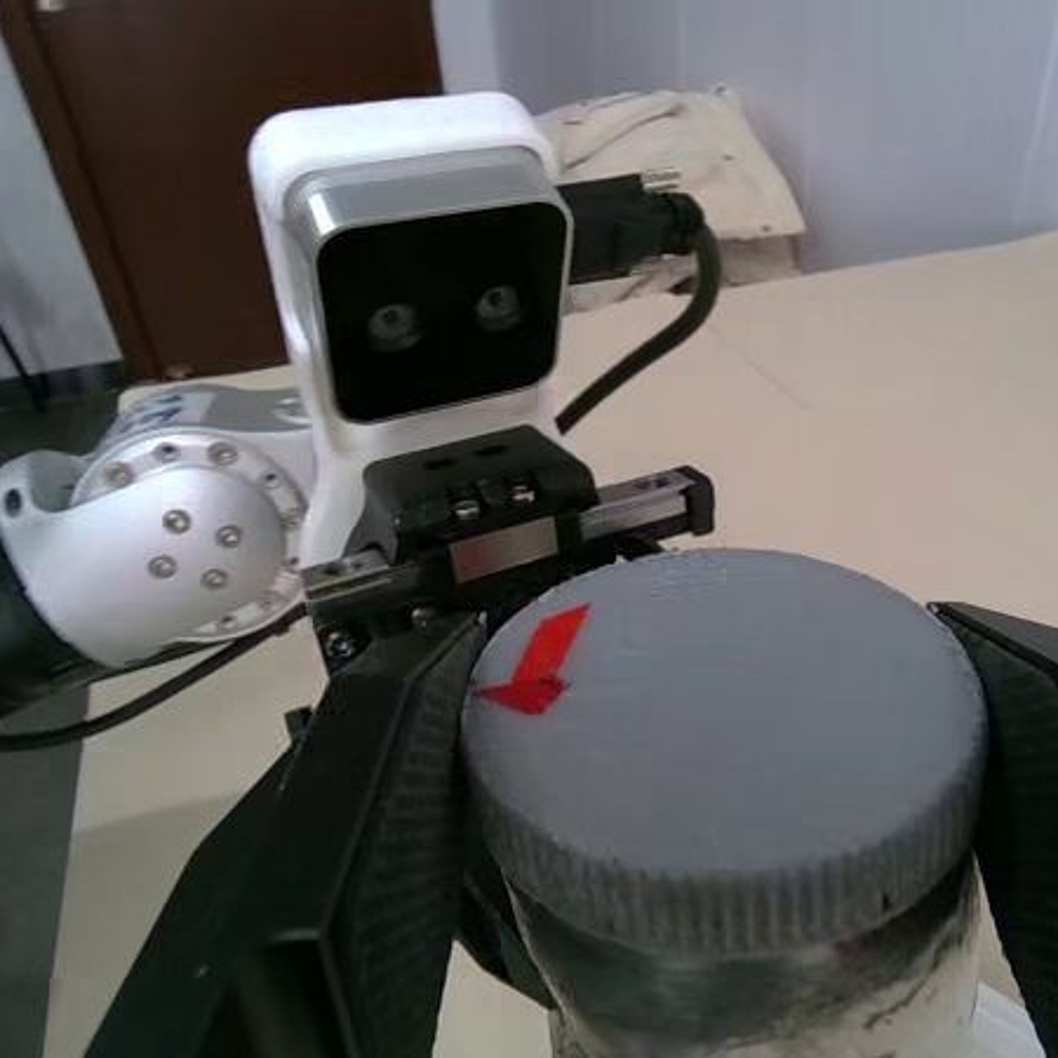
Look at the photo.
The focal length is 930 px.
the grey lid distance from viewpoint (inches) ... 2.9
gripper opening for the grey lid (inches) ... 1.7
